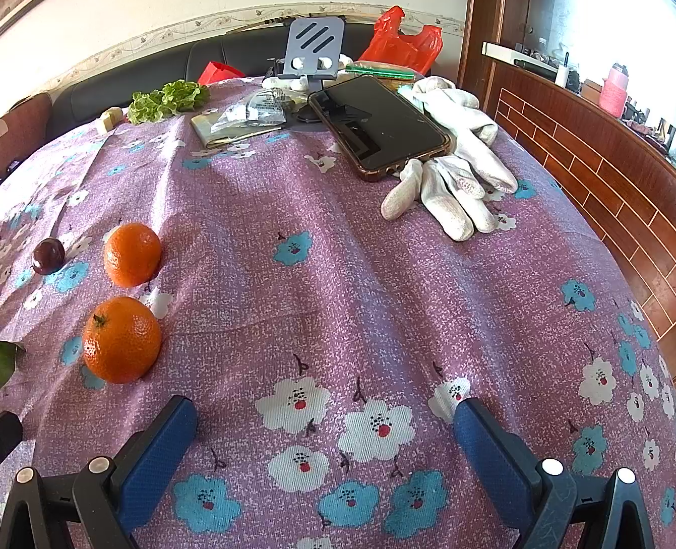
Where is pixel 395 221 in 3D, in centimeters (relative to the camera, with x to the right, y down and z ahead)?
(3.4, -3.2, 18.3)

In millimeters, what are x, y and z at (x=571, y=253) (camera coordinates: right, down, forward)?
(144, -18, 151)

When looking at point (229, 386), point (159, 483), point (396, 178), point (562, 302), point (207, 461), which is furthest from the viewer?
point (396, 178)

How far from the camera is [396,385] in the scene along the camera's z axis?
0.365ft

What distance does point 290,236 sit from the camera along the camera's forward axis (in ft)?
0.56

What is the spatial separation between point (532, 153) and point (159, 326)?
105.5 cm

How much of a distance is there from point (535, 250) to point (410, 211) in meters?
0.08

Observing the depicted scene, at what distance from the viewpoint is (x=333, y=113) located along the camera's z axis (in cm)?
26.3

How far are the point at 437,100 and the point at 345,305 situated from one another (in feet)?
0.67

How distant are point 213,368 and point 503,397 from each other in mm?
117

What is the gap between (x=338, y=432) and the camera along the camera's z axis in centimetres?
9.9

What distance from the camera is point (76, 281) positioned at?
5.77 inches

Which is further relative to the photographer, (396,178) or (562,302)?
(396,178)

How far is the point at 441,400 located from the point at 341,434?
0.04m

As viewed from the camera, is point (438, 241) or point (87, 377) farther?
point (438, 241)

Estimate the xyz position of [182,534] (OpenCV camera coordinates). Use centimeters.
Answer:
(-5.4, 8.8, 6.8)

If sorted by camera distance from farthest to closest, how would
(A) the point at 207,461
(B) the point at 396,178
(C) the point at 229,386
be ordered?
(B) the point at 396,178
(C) the point at 229,386
(A) the point at 207,461

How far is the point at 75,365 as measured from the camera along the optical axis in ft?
0.35

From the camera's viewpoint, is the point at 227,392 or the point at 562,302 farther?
the point at 562,302

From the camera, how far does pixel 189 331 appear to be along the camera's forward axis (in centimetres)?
12.4

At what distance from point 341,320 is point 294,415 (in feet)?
0.14

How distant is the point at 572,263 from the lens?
0.481ft

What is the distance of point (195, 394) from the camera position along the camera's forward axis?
4.17 inches
